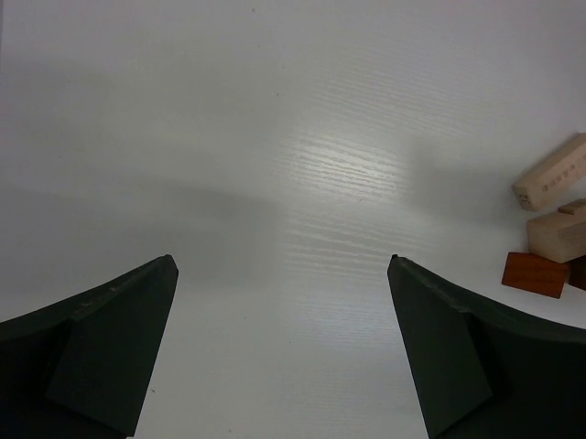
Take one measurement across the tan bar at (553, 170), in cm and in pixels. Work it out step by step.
Real size ~ 3.0 cm
Opposite edges: (544, 157), (567, 188)
Apparent size = sqrt((567 - 544)**2 + (188 - 157)**2) = 39 px
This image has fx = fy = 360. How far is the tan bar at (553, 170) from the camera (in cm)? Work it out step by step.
Depth = focal length * real size / apparent size = 360 * 3.0 / 39 = 27.7 cm
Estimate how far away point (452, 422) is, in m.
0.090
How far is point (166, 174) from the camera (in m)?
0.231
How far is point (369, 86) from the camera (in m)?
0.247
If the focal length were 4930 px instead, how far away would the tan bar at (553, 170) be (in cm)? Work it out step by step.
Depth = focal length * real size / apparent size = 4930 * 3.0 / 39 = 379.2 cm
